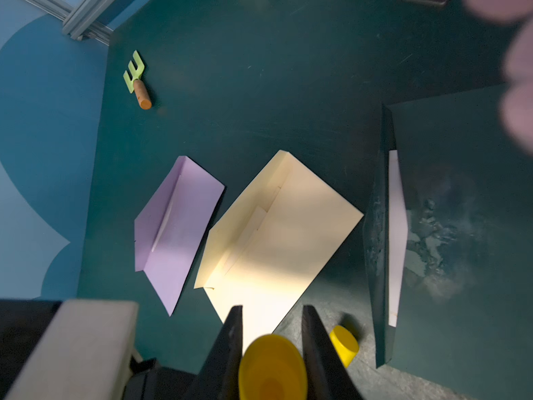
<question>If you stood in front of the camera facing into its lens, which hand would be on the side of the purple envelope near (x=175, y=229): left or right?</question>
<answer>right</answer>
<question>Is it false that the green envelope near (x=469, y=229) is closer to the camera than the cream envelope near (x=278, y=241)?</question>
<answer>no</answer>
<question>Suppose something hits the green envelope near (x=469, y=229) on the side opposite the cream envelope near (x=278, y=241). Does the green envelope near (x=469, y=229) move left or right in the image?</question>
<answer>left</answer>
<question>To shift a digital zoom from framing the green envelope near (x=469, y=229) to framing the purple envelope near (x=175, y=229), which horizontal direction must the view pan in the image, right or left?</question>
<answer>left</answer>
